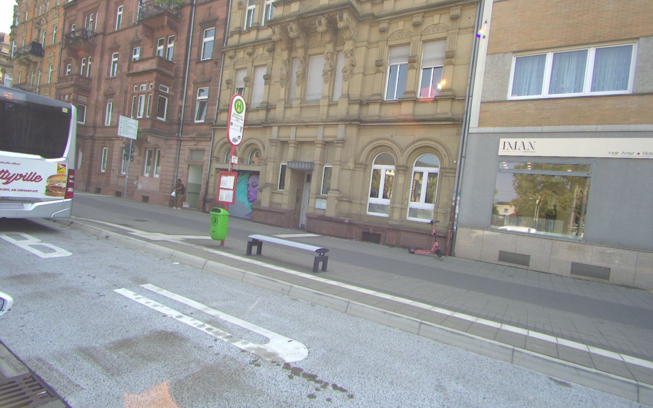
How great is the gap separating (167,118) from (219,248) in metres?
16.5

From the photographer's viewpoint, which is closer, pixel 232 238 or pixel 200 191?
pixel 232 238

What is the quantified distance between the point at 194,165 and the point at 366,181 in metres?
12.1

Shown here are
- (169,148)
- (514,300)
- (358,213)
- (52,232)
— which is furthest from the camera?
(169,148)

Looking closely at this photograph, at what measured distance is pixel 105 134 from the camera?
25686 mm

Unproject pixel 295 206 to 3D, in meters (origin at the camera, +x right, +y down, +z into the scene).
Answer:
(-1.55, -0.32, 16.20)

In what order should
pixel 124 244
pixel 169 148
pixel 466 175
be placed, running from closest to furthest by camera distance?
pixel 124 244 → pixel 466 175 → pixel 169 148

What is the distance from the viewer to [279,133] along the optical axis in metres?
16.3

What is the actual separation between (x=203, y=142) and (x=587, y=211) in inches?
729

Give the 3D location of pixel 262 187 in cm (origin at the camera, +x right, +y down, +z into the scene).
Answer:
(-327, -122, 1673)

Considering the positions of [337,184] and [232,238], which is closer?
[232,238]

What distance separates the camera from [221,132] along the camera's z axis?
18895 mm

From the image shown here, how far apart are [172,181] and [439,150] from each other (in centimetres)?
1593

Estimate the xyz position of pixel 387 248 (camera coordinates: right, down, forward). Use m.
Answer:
(2.18, 1.27, 12.37)

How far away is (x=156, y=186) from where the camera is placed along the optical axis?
21435mm

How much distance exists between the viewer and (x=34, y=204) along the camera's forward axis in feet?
24.4

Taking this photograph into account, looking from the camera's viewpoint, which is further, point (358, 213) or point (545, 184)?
point (545, 184)

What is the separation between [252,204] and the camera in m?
18.5

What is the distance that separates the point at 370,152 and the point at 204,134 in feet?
34.8

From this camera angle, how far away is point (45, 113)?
743 cm

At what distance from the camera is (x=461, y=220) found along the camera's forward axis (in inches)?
474

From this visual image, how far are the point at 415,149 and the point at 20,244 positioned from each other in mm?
11890

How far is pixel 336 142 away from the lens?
14.3 meters
